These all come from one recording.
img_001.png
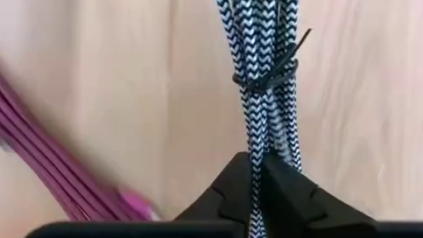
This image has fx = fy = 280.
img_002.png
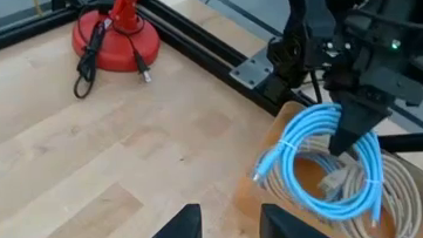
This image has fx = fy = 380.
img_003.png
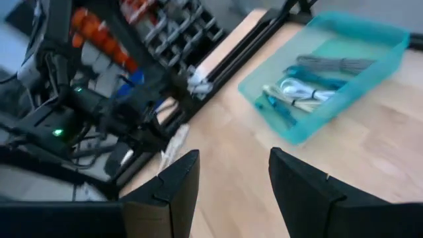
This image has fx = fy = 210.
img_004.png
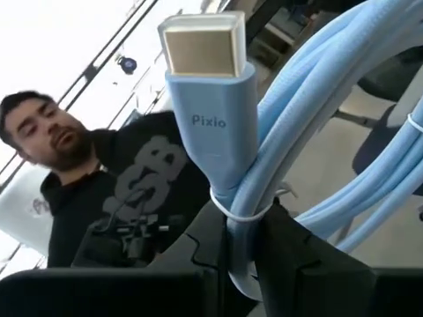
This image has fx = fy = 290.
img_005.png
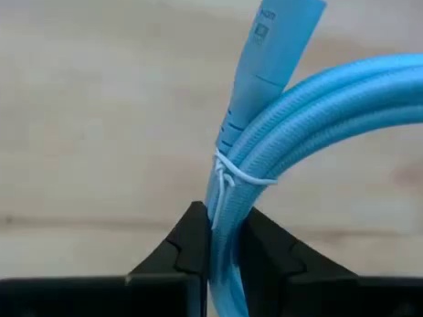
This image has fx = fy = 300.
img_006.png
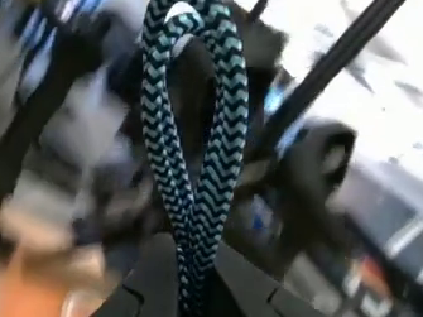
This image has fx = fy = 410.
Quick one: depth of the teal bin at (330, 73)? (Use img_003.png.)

around 44.6 centimeters

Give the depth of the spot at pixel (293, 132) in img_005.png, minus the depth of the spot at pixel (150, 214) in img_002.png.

-38.4 centimeters

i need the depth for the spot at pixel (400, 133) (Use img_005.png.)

around 28.2 centimeters

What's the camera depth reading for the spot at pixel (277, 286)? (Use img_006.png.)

around 7.7 centimeters

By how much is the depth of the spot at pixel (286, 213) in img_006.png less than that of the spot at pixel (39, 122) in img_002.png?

25.5 centimeters

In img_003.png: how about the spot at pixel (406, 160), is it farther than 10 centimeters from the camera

yes

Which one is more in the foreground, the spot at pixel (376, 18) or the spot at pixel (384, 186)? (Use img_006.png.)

the spot at pixel (376, 18)

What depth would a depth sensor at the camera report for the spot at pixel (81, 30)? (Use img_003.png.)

around 233.2 centimeters

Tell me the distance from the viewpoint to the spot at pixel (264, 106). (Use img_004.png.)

around 7.9 centimeters

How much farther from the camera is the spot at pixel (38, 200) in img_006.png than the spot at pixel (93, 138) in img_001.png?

77.6 centimeters

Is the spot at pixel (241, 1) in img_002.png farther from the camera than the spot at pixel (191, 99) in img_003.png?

yes

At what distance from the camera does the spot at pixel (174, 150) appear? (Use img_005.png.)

around 23.1 centimeters

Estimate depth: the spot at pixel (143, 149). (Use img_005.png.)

around 22.6 centimeters

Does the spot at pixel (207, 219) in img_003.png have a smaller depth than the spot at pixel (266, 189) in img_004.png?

no

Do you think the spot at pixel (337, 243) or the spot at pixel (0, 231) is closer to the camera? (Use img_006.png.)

the spot at pixel (337, 243)

